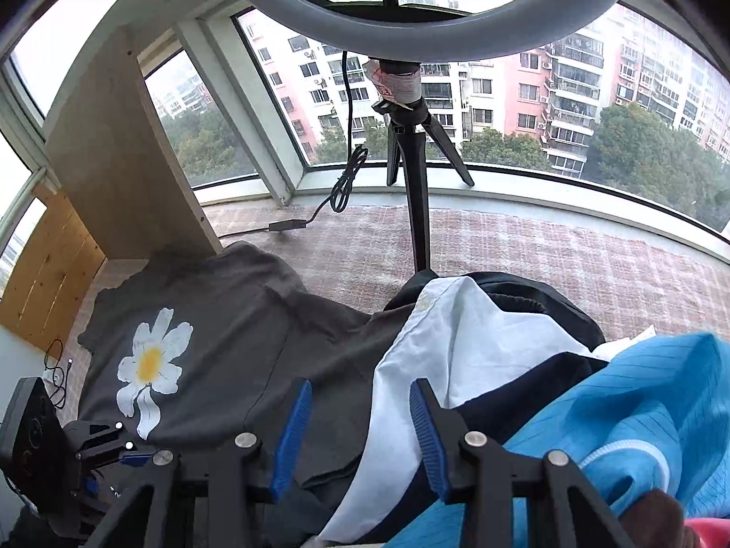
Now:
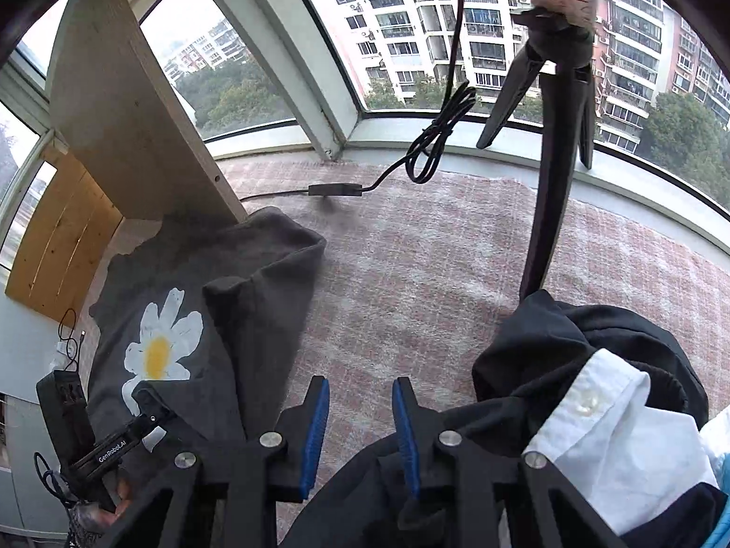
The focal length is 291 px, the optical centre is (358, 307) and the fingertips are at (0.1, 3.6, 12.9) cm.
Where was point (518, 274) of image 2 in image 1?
[413, 265]
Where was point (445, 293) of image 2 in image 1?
[364, 284]
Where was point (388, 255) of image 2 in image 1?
[325, 266]
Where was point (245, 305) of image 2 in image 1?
[223, 312]
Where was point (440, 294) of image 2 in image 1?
[361, 285]
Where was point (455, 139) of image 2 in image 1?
[373, 182]
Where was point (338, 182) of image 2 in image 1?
[290, 219]
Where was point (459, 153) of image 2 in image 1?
[377, 191]
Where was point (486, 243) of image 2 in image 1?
[392, 249]
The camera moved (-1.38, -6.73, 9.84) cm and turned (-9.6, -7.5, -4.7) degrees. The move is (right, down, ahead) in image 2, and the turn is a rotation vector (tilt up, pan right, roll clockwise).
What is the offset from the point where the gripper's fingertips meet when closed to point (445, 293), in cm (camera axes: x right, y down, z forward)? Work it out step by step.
Same point in image 1: (364, 284)
Lens distortion: small
With the camera's turn undone = (364, 284) rotated by (9.6, 7.5, 4.7) degrees = (407, 235)
Disparity in y = 235 - 293 = -58 px
Pixels from centre = 235 - 307 = -72 px
Depth = (focal length × move down - pixels from centre × move ahead) / disparity = (291 × (-6.73) - (-72) × 9.84) / (-58) = (-1958.43 - (-708.48)) / (-58) = -1249.95 / (-58) = 21.6 cm
Right of the camera ≈ 6.6 cm
Down from the camera ≈ -1.1 cm
Offset = (right, down, depth) - fingertips = (6.6, -1.1, 21.6) - (0.1, 3.6, 12.9) = (6.5, -4.7, 8.7) cm
Would closing now pinch that exact spot? no
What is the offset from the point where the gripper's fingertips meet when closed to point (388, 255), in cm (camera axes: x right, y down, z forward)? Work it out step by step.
Same point in image 1: (325, 266)
Lens distortion: small
With the camera's turn undone = (325, 266) rotated by (9.6, 7.5, 4.7) degrees = (368, 214)
Disparity in y = 214 - 255 = -41 px
Pixels from centre = 214 - 307 = -93 px
Depth = (focal length × move down - pixels from centre × move ahead) / disparity = (291 × (-6.73) - (-93) × 9.84) / (-41) = (-1958.43 - (-915.12)) / (-41) = -1043.31 / (-41) = 25.4 cm
Right of the camera = (x - centre x) × depth / focal length = (388 - 358) × 25.4 / 291 = 2.6 cm
Down from the camera = (y - centre y) × depth / focal length = (255 - 307) × 25.4 / 291 = -4.5 cm
Offset = (right, down, depth) - fingertips = (2.6, -4.5, 25.4) - (0.1, 3.6, 12.9) = (2.5, -8.1, 12.5) cm
Would closing now pinch that exact spot? no
